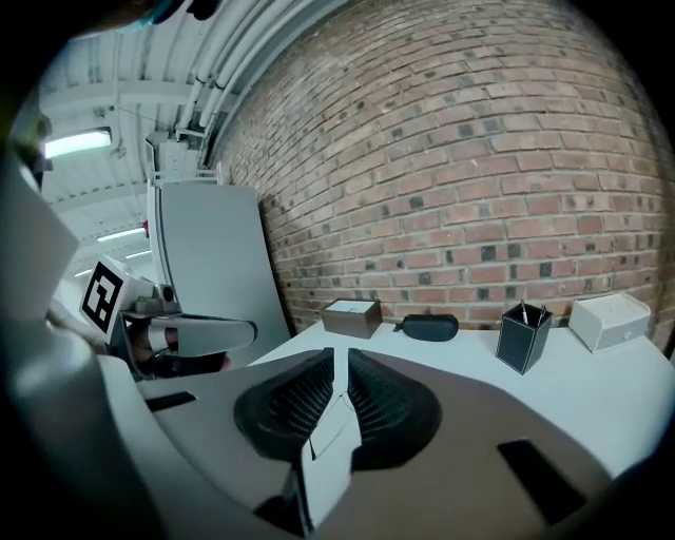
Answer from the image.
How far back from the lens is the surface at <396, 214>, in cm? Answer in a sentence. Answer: The depth is 47.7 cm.
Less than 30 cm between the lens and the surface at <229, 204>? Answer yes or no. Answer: No
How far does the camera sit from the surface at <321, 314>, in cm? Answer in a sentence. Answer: That's 60.4 cm.
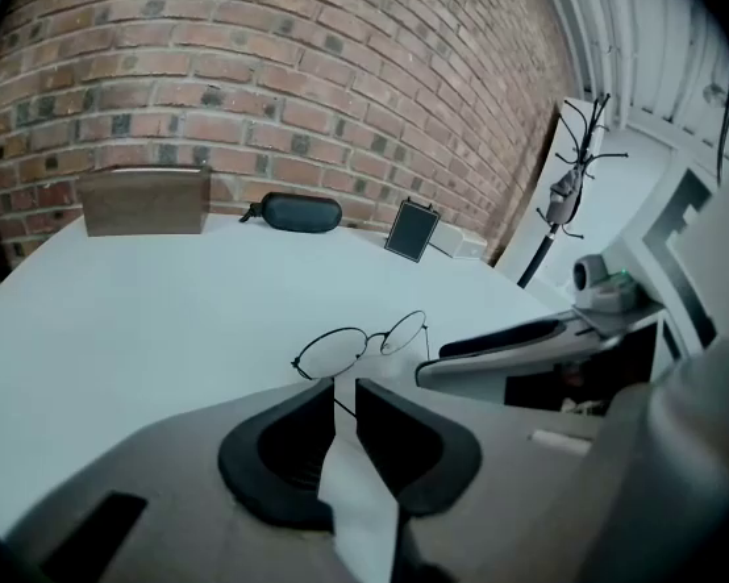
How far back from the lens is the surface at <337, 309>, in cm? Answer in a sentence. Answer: The depth is 22.4 cm.
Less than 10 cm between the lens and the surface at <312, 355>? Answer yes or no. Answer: No
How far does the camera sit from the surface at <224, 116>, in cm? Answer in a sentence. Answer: That's 23.3 cm.
